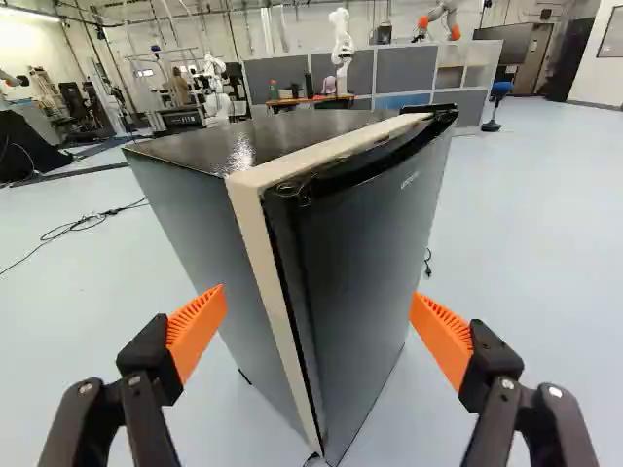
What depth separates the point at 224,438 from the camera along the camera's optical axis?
69.3 centimetres

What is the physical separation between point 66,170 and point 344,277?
5.52 meters

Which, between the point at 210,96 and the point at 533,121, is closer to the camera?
the point at 210,96

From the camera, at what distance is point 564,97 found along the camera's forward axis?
226.87 inches

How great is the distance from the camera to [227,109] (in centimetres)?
238.5

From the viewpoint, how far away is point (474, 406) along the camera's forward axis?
0.11 m

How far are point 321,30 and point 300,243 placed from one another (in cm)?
838.0

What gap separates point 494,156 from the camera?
2.77 meters

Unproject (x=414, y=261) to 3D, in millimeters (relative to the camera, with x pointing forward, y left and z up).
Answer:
(549, -218, -39)

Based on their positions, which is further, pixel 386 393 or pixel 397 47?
pixel 397 47

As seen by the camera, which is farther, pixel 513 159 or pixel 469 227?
pixel 513 159

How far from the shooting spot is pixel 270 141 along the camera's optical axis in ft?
1.07

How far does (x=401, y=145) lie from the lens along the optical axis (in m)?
0.32

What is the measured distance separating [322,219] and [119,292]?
1.56 metres

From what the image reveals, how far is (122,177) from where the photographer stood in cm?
307.8

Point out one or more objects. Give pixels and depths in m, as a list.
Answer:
- smooth black door [375, 253]: 0.337 m
- cream strip [262, 264]: 0.256 m

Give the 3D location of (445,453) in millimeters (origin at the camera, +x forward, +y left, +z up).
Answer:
(633, -343, -583)

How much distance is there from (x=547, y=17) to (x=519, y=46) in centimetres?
108.1
